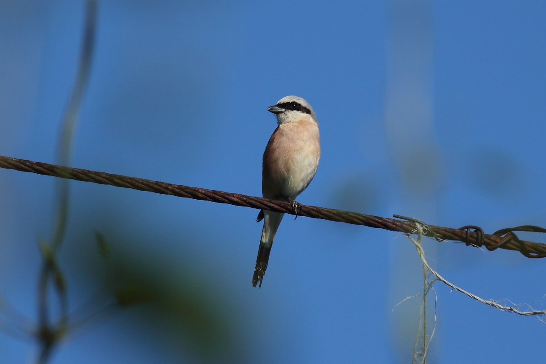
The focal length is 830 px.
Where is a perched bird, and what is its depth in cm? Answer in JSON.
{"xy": [286, 166], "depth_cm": 69.9}
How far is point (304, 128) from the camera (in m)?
0.72
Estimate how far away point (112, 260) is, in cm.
31.3
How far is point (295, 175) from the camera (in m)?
0.70
